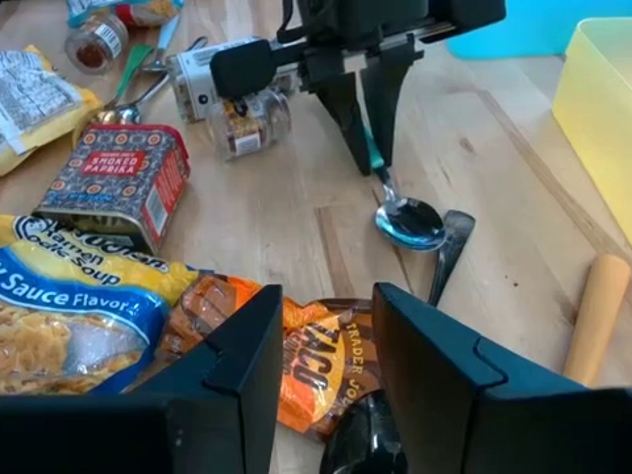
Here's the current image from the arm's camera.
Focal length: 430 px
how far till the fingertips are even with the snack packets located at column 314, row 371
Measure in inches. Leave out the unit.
3
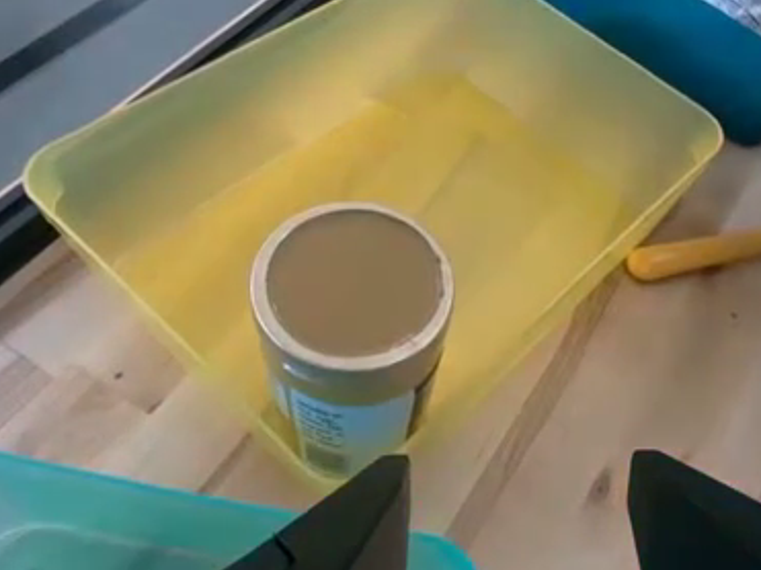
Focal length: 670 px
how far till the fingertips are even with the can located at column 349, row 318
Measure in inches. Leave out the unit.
3
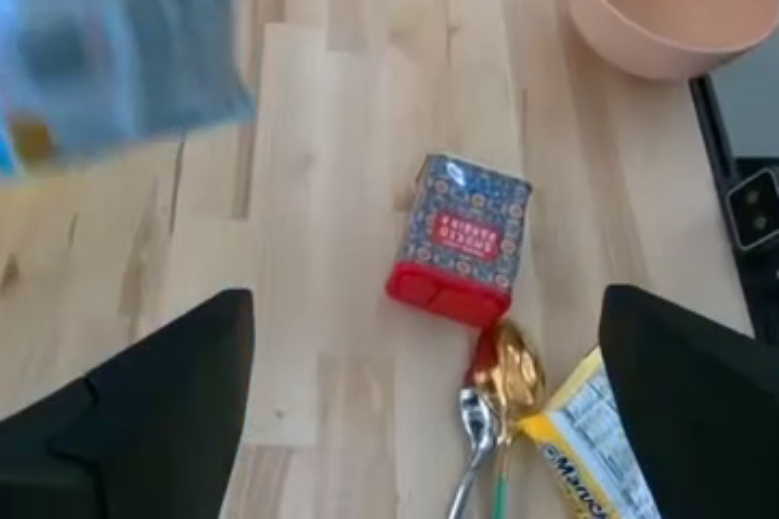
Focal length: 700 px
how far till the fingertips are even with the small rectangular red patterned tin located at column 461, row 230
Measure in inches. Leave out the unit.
10
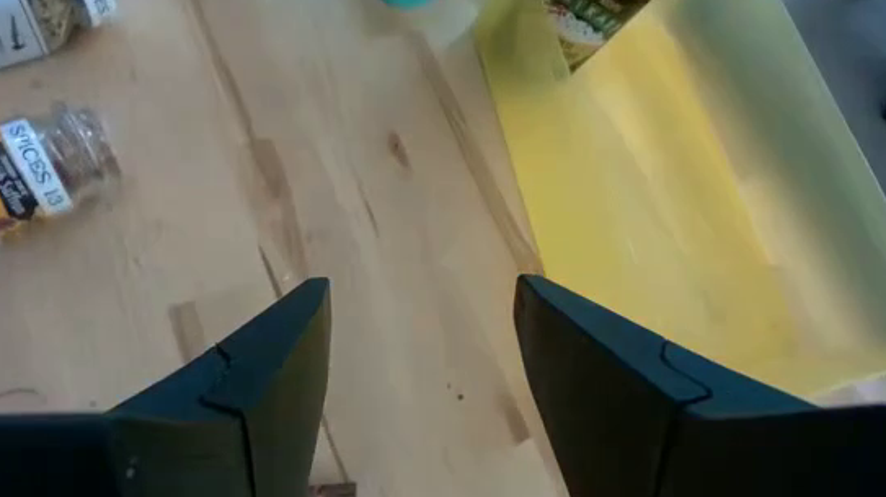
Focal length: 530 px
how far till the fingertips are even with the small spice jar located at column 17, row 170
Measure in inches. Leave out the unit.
3
